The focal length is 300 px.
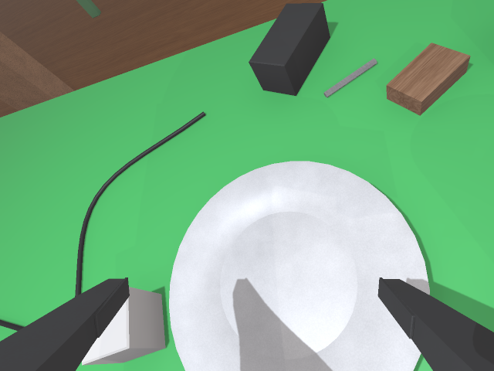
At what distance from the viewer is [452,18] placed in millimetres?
245

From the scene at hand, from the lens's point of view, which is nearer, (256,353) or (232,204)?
(256,353)

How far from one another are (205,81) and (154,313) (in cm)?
24.3

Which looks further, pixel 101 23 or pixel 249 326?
pixel 101 23

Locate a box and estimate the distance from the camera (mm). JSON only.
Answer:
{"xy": [291, 48], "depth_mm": 251}

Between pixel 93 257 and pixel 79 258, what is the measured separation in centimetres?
1.4

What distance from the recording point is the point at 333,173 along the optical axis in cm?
21.2

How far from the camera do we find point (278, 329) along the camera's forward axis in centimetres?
19.1

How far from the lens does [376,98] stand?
24.1 cm

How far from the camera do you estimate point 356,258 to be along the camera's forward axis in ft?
0.623

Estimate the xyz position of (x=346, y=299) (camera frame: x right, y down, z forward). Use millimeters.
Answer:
(60, 69, 183)

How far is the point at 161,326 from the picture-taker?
0.225m

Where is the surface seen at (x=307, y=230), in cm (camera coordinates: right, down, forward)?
(4.3, 3.1, 21.2)

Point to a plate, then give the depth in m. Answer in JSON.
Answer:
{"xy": [293, 275], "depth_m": 0.202}

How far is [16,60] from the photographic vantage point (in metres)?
1.472

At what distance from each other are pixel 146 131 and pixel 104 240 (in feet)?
0.420

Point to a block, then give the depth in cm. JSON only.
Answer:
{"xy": [130, 331], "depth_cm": 19.6}

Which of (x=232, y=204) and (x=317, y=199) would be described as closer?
(x=317, y=199)

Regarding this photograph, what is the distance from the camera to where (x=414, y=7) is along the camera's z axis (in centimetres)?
26.5

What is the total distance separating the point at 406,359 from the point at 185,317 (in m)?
0.137
